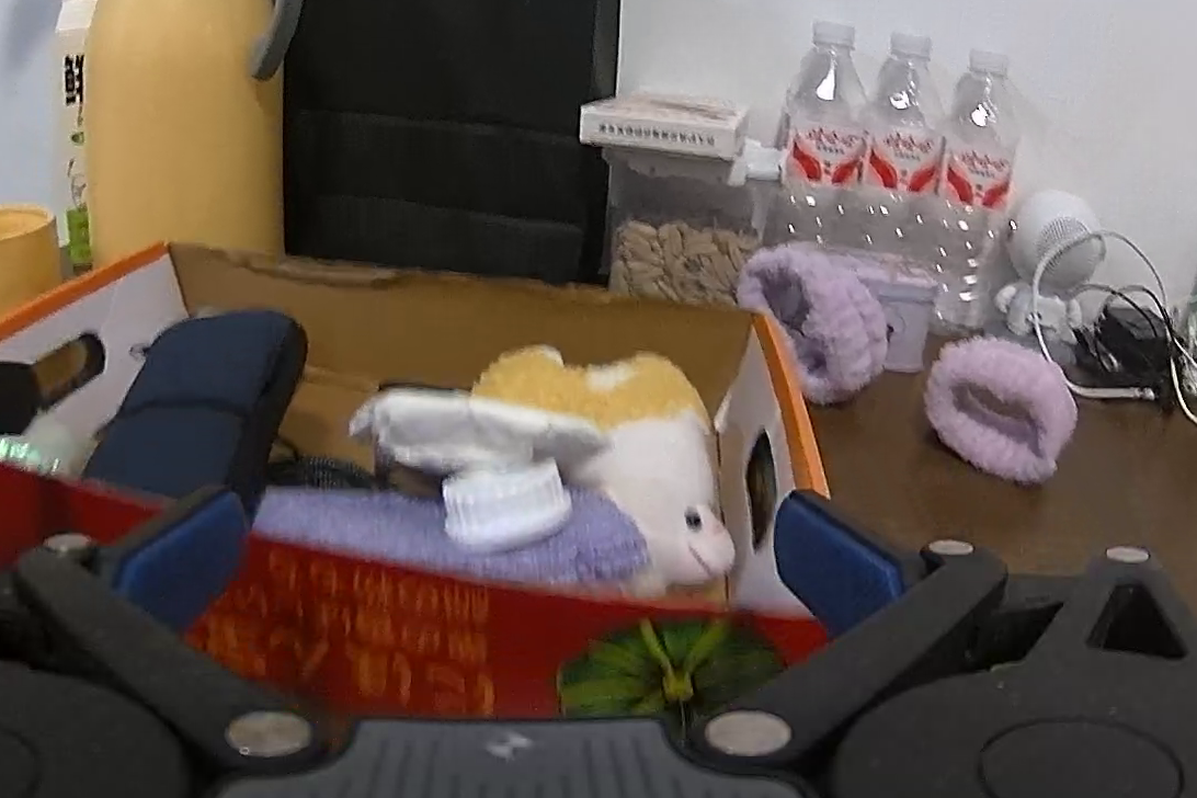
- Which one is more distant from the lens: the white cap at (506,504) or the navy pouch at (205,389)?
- Probably the navy pouch.
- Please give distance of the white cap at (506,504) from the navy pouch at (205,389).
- Estimated: 12 cm.
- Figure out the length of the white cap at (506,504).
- Looks like 4 cm.
